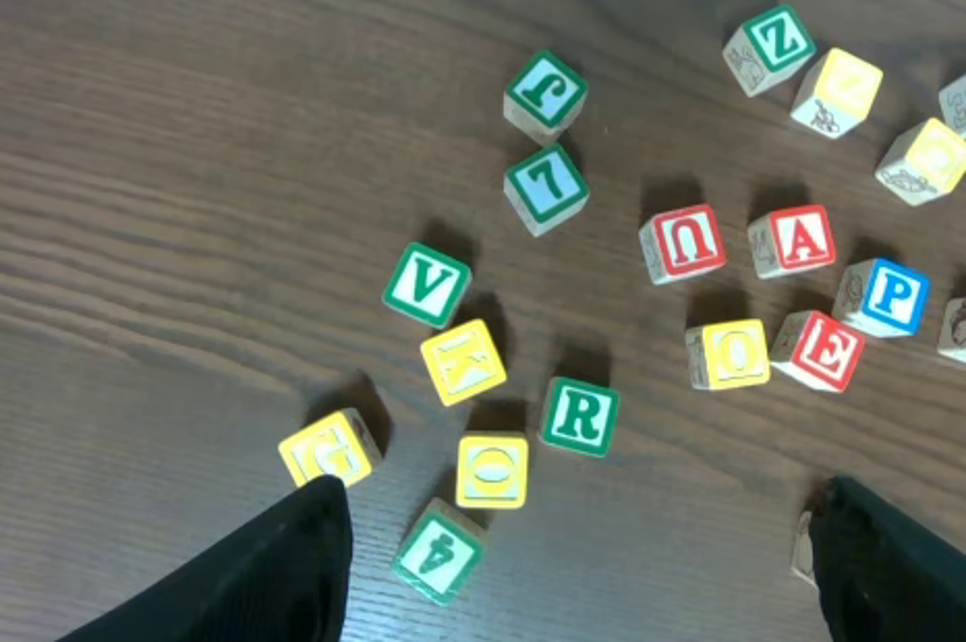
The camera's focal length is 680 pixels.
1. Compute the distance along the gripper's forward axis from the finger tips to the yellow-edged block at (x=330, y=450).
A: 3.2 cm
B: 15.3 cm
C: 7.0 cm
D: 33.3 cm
B
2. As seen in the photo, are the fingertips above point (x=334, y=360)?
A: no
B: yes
A
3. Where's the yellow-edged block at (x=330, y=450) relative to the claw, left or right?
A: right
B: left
B
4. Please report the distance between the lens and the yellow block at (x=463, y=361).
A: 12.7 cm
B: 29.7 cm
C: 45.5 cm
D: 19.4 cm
B
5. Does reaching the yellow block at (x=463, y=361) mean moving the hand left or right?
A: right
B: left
B
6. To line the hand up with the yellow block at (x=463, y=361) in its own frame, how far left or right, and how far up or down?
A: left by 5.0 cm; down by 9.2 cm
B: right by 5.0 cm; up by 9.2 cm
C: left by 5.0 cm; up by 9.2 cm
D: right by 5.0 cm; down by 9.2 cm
A
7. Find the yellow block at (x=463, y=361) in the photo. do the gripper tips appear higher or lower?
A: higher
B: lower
B
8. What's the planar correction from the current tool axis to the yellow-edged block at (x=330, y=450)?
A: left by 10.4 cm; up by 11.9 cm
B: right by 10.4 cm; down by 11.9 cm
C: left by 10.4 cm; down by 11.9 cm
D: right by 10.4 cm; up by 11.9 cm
C
